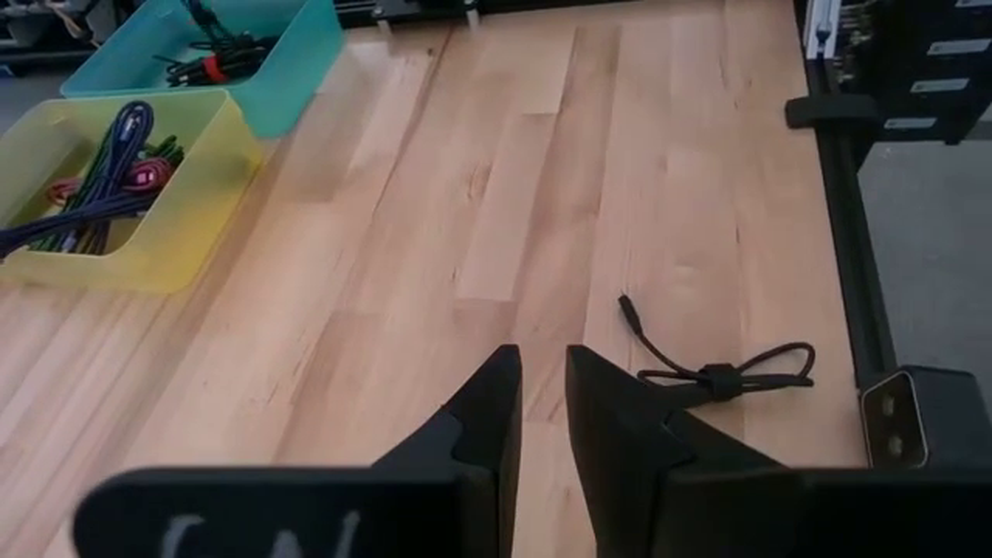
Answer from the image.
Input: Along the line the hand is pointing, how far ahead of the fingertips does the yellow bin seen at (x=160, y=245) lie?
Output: 0.275m in the pointing direction.
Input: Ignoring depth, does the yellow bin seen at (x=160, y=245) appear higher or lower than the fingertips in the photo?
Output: In the photo, the yellow bin seen at (x=160, y=245) appears higher than the fingertips.
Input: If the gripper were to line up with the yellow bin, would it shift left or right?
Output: Left.
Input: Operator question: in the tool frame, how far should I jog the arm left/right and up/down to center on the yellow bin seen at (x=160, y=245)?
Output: It's 0.274m left and 0.048m down.
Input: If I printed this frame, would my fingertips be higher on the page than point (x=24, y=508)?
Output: Yes.
